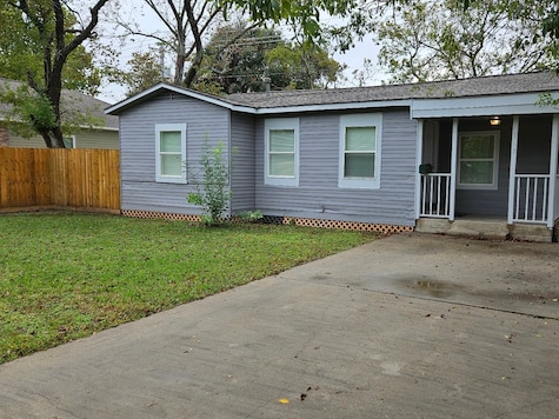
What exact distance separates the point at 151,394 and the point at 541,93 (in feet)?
28.2

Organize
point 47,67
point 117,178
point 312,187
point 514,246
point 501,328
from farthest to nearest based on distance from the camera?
1. point 47,67
2. point 117,178
3. point 312,187
4. point 514,246
5. point 501,328

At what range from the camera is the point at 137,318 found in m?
4.81

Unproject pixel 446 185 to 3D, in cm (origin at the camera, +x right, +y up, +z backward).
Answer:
(382, 55, -1081)

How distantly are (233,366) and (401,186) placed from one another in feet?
26.2

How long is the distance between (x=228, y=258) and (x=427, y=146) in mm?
5917

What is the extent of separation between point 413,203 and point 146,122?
7543 mm

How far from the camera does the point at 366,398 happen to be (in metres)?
3.02

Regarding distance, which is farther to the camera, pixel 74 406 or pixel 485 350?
pixel 485 350

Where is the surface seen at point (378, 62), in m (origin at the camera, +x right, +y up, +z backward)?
(5.02, 7.41, -24.38)

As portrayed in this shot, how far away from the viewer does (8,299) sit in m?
5.36

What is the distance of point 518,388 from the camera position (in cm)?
307

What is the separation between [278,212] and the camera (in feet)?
41.5

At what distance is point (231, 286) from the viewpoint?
5978 millimetres

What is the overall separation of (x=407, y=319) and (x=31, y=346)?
3.28m

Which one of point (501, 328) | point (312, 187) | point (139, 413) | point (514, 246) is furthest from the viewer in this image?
point (312, 187)

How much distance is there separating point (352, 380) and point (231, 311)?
1968 mm

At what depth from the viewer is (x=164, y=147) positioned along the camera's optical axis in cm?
1342

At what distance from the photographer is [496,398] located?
295 cm

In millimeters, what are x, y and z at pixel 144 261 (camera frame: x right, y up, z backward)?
(-2001, -784, -7373)

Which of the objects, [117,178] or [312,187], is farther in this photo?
[117,178]

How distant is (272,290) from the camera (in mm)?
5811

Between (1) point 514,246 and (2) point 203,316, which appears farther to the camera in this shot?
(1) point 514,246
